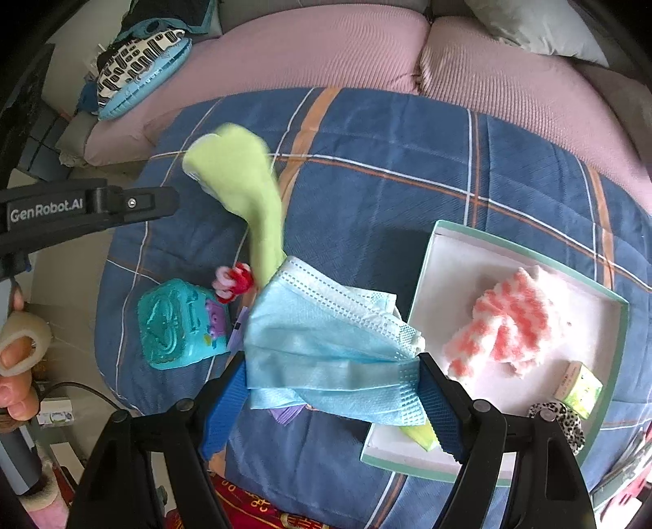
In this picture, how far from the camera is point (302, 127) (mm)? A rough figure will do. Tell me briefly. 280 mm.
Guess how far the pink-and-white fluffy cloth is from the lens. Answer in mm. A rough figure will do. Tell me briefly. About 169 mm.
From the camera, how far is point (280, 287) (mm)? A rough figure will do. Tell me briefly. It's about 121 mm away.
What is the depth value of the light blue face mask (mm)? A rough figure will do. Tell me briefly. Depth: 113 mm.
